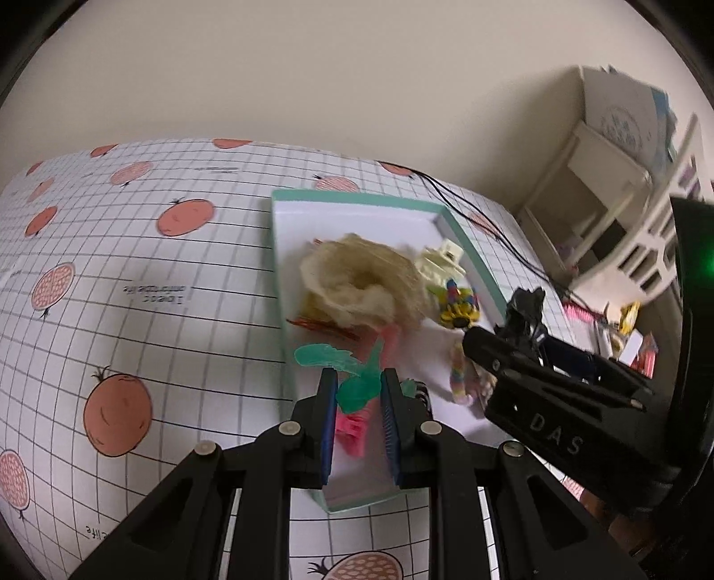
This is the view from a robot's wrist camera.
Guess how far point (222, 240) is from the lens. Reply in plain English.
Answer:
From where the picture was taken, point (222, 240) is about 9.7 in away.
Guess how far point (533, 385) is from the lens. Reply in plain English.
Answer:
From where the picture was taken, point (533, 385) is about 3.2 in away.
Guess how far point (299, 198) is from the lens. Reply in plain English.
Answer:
From where the picture was taken, point (299, 198) is about 10.7 in away.
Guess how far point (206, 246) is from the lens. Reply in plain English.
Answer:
From where the picture was taken, point (206, 246) is about 9.3 in away.
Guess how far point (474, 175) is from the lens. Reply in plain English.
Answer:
From where the picture was taken, point (474, 175) is about 18.3 in away.
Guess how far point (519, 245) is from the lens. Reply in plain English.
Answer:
From where the picture was taken, point (519, 245) is about 16.5 in away.
